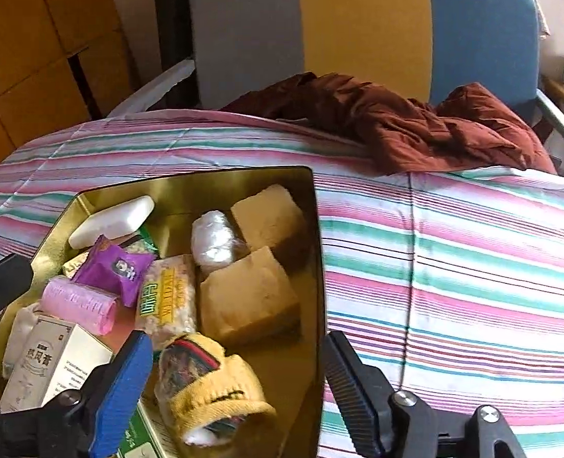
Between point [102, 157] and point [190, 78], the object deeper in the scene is point [190, 78].
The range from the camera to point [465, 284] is 10.2 inches.
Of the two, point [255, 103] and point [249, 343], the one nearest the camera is point [249, 343].
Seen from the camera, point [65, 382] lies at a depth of 6.3 inches.
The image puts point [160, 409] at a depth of 6.1 inches.
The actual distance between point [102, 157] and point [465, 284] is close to 22.6 inches.
